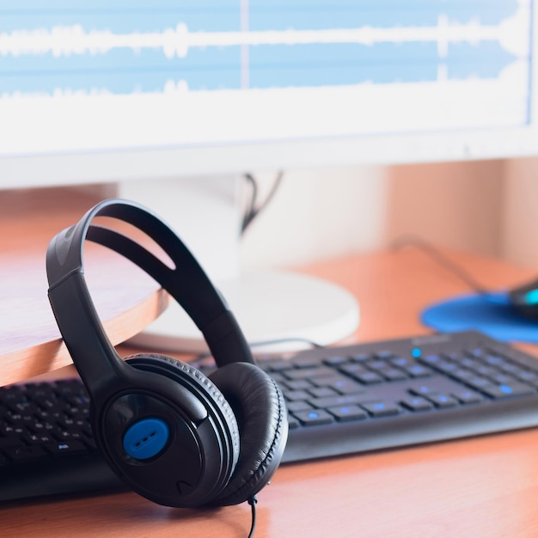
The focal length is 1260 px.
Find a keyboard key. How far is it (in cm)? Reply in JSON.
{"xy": [507, 390], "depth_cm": 92.8}
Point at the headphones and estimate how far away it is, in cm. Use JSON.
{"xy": [162, 390], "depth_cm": 71.4}
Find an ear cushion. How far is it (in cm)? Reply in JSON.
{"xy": [252, 428], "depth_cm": 75.9}
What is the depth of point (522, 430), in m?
0.91
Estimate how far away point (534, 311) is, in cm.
119.5
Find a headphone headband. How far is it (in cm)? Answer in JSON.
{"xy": [168, 278], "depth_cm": 84.6}
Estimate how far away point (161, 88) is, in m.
1.06
